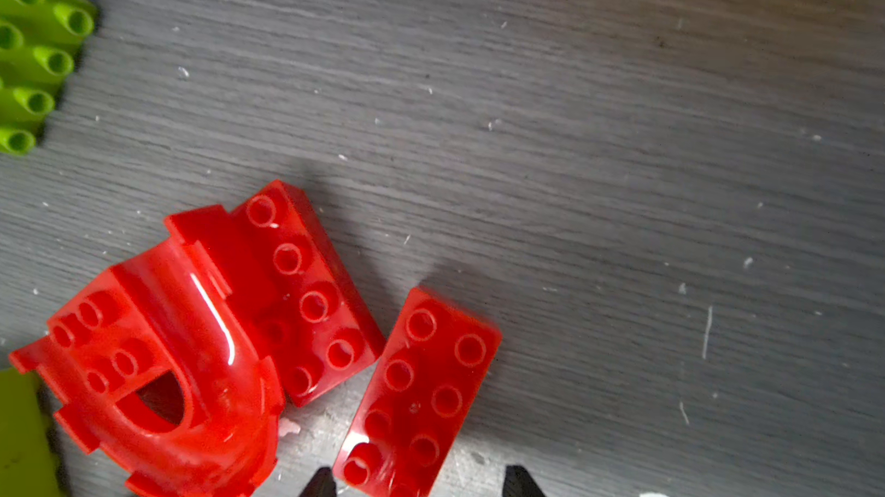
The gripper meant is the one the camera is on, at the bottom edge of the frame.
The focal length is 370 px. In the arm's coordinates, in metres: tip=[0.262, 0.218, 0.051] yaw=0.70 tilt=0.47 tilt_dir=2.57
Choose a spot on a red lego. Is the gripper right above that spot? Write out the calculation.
Red lego: pixel (440, 352)
Where the gripper would land: (440, 450)
Error right in the picture ≈ -0.001 m
Error up in the picture ≈ 0.028 m
Picture right, in the arm's axes = (cos(yaw), sin(yaw)) = (cos(0.70), sin(0.70)) = (0.765, 0.644)
Picture up, in the arm's axes = (-sin(yaw), cos(yaw)) = (-0.644, 0.765)
Move = error right × picture right + error up × picture up = -0.001 × (0.765, 0.644) + 0.028 × (-0.644, 0.765) = (-0.019, 0.021) m
New position = tip + move = (0.262, 0.218) + (-0.019, 0.021) = (0.243, 0.239) m
Length of the move = √((-0.019)² + 0.021²) = 0.028 m
Lined up (within 0.02 m)? 0.028 ≥ 0.02, so no
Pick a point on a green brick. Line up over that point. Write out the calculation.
Green brick: pixel (6, 24)
Where the gripper would land: (440, 450)
Error right in the picture ≈ -0.143 m
Error up in the picture ≈ 0.125 m
Picture right, in the arm's axes = (cos(yaw), sin(yaw)) = (cos(0.70), sin(0.70)) = (0.765, 0.644)
Picture up, in the arm's axes = (-sin(yaw), cos(yaw)) = (-0.644, 0.765)
Move = error right × picture right + error up × picture up = -0.143 × (0.765, 0.644) + 0.125 × (-0.644, 0.765) = (-0.190, 0.004) m
New position = tip + move = (0.262, 0.218) + (-0.190, 0.004) = (0.072, 0.222) m
Length of the move = √((-0.190)² + 0.004²) = 0.190 m
Lined up already (within 0.02 m)? 0.190 ≥ 0.02, so no
